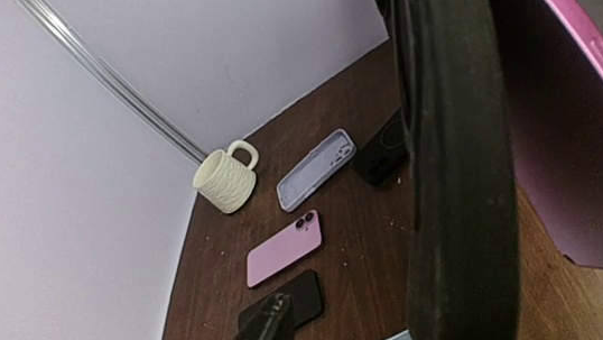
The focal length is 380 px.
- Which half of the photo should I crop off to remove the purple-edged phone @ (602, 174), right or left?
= right
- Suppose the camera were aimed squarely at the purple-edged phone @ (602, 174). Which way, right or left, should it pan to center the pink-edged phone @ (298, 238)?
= left
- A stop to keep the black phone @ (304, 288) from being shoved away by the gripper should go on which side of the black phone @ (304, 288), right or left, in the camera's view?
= left
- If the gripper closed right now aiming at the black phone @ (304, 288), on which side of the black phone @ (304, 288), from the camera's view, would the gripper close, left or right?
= right
